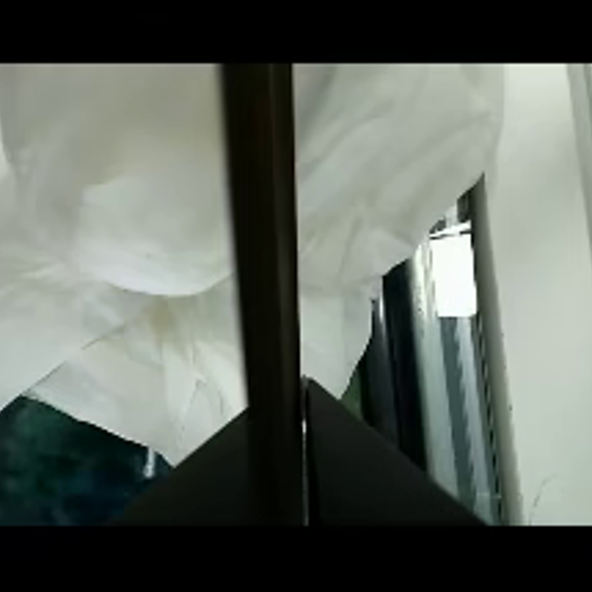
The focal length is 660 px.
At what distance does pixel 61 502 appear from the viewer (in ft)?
0.903

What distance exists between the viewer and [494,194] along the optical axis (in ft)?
1.119

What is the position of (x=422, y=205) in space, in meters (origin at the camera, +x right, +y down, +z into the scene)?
(0.058, -0.041, 0.303)

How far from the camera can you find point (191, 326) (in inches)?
10.64

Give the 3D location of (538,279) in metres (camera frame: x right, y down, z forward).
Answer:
(0.124, -0.008, 0.342)

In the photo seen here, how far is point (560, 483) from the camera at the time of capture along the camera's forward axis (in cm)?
33.3

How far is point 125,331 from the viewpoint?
0.274 meters

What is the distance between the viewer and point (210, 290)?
0.271m

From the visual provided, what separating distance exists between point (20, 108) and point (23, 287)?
0.071 meters

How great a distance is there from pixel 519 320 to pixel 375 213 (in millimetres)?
103

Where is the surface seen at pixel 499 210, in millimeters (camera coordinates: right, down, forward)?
(104, -44, 341)

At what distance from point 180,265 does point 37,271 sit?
5.9cm

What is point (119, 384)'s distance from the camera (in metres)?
0.273

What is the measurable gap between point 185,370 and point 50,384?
0.057 metres

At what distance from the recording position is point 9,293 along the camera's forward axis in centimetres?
26.7

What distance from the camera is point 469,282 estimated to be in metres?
0.333

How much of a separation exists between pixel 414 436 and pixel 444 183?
0.398 feet
